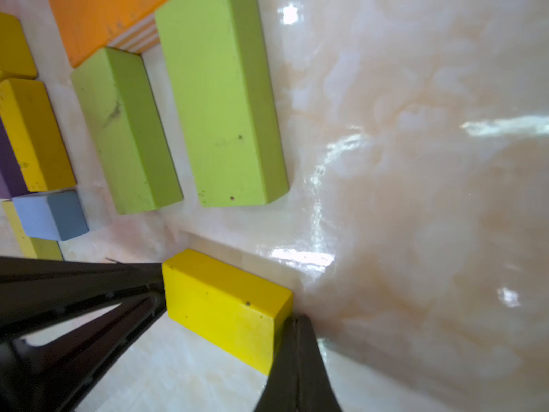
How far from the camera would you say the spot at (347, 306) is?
The z-distance from the camera to the spot at (347, 306) is 86 millimetres.
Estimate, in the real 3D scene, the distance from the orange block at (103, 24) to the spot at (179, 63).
From the orange block at (103, 24) to the spot at (179, 63) it is 40 millimetres.
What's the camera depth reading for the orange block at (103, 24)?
The orange block at (103, 24) appears at a camera distance of 90 millimetres.
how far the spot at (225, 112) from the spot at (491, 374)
As the crow flies, the spot at (225, 112) to the spot at (491, 374) is 111 millimetres.
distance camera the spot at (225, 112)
The picture puts the spot at (225, 112) at a depth of 71 millimetres.
